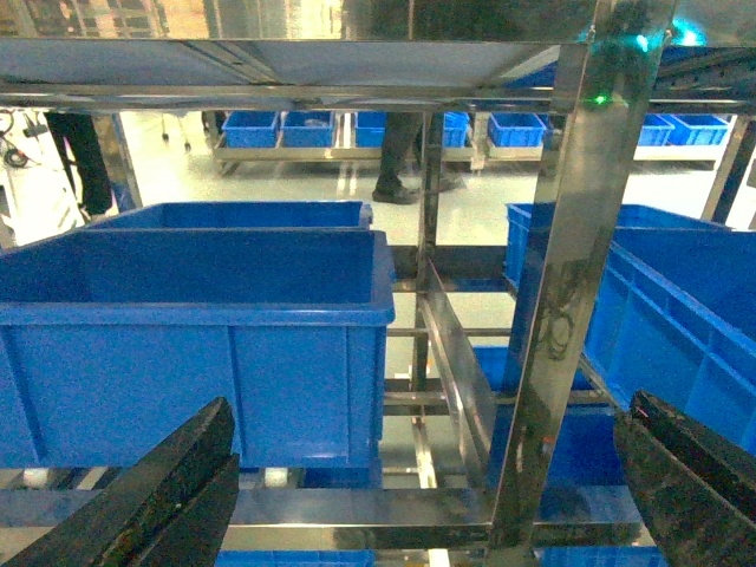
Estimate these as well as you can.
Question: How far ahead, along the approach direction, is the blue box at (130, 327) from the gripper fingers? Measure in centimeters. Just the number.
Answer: 26.1

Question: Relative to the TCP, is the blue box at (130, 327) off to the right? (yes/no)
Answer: no

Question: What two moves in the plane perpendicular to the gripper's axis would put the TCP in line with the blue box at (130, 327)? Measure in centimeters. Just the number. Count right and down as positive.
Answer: -22.7, 15.9

